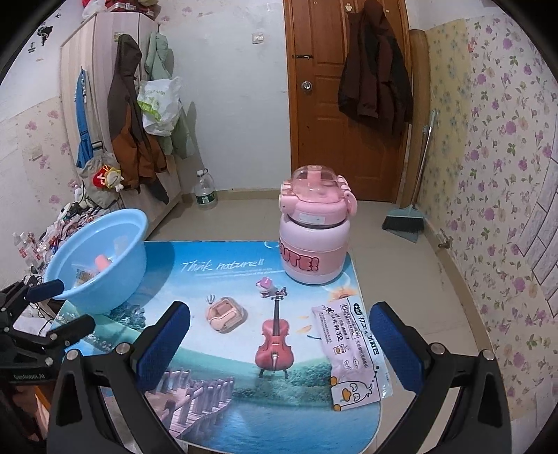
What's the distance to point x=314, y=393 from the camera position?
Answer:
Maybe 18.5cm.
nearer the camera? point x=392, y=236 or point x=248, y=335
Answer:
Point x=248, y=335 sits closer.
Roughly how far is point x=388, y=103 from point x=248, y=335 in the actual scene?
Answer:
Roughly 142.2cm.
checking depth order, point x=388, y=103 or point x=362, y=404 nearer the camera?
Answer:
It's point x=362, y=404.
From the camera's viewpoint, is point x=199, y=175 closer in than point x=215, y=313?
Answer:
Nope.
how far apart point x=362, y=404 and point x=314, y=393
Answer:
Looks like 5.6cm.
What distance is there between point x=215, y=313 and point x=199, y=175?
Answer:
~148.8cm
